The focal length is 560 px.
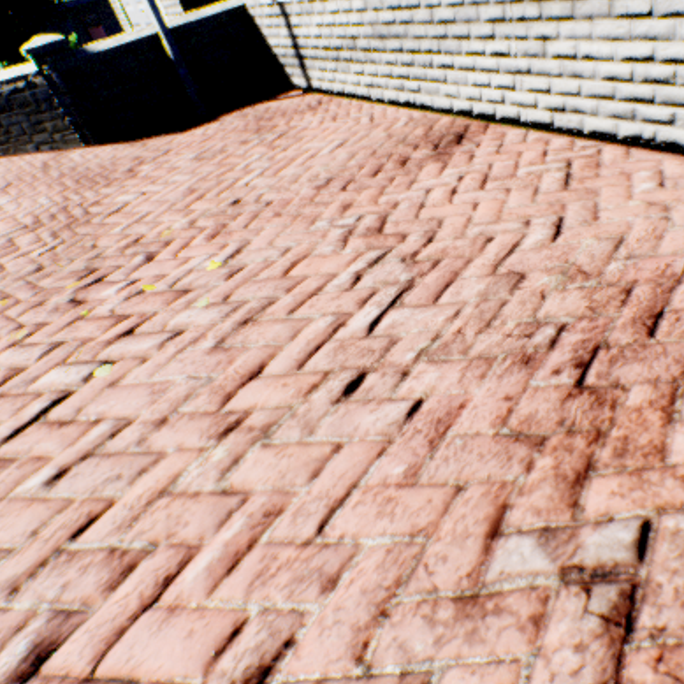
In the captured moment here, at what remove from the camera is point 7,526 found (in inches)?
91.4

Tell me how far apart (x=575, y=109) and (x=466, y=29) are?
107 cm

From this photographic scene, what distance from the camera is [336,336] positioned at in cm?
260

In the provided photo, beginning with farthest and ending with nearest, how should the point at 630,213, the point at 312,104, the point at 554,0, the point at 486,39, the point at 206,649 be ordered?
the point at 312,104 > the point at 486,39 > the point at 554,0 > the point at 630,213 > the point at 206,649

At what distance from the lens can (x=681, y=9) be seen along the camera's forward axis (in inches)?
94.6

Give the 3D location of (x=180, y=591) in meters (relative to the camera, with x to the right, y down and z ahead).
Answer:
(-0.46, 0.73, 1.87)

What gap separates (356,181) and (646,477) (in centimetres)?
293

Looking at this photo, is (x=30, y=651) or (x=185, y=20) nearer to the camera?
(x=30, y=651)

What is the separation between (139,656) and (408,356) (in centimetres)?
128

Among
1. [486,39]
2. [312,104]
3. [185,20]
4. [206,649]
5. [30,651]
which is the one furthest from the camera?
[185,20]

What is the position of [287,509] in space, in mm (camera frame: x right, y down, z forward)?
(-161, 531, 1962)

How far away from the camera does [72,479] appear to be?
2.41 metres

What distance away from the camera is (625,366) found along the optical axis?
1.94 meters

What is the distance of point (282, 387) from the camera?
2443mm

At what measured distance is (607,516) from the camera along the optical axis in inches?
61.7

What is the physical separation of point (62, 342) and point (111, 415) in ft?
2.91

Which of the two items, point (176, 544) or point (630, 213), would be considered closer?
point (176, 544)

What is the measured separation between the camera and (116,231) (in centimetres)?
443

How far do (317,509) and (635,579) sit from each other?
3.15ft

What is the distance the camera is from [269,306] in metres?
2.97

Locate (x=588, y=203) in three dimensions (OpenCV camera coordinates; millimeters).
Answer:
(1345, -757, 2845)

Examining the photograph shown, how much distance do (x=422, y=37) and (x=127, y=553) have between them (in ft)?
13.2

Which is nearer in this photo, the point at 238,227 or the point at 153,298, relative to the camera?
the point at 153,298
